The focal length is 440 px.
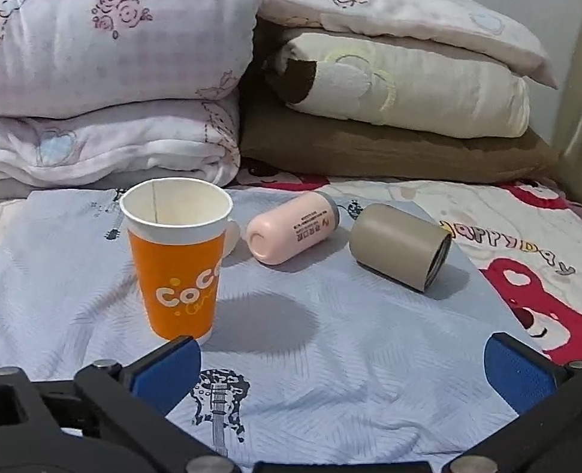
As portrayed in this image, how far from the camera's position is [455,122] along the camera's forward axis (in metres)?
0.752

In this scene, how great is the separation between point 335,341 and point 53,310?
0.927 ft

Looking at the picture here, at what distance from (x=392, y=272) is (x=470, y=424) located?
0.201 m

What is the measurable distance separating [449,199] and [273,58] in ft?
1.310

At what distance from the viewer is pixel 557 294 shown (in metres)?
0.559

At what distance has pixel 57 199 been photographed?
1.882ft

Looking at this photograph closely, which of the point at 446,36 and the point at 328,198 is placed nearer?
the point at 328,198

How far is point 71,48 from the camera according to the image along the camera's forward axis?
502 mm

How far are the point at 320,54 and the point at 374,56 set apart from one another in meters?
0.092

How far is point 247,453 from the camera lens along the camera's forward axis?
305 mm

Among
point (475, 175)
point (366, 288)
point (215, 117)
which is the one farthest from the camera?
point (475, 175)

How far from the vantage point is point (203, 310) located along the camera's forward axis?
0.369 meters

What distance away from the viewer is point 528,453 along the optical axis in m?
0.055

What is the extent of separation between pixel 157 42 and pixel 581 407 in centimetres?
58.8

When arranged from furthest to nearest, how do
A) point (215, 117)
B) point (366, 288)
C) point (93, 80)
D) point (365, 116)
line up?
1. point (365, 116)
2. point (215, 117)
3. point (93, 80)
4. point (366, 288)

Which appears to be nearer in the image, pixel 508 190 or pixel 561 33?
pixel 508 190

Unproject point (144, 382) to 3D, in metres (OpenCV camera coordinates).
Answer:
(-0.036, 0.035, 0.100)

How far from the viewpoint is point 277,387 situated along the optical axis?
0.358 m

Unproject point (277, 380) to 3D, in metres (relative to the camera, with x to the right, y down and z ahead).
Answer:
(-0.013, 0.121, 0.365)

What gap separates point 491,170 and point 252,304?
0.593m

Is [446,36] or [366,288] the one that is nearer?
[366,288]

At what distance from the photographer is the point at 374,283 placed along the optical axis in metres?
0.498

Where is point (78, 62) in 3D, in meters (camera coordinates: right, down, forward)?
(-0.286, -0.228, 0.513)
